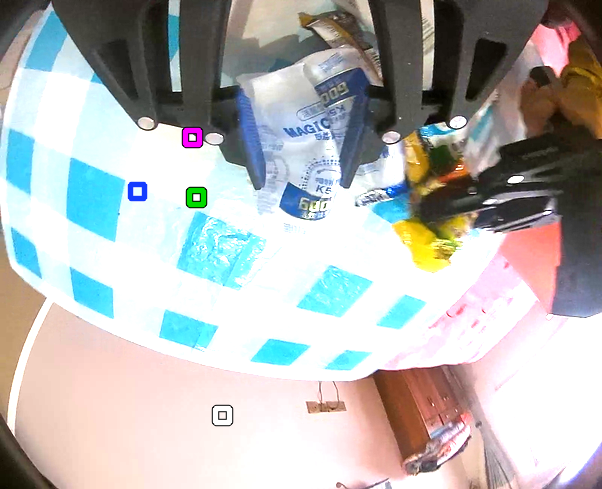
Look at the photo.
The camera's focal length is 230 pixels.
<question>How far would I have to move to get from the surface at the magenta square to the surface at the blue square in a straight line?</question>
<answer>My estimate is 2 inches.</answer>
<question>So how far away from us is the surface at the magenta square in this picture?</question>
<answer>5 inches from the camera.</answer>
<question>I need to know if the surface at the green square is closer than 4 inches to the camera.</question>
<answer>No</answer>
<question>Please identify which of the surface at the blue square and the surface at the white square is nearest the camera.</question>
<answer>Closer: the surface at the blue square</answer>
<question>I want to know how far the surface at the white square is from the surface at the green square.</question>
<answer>~49 inches</answer>
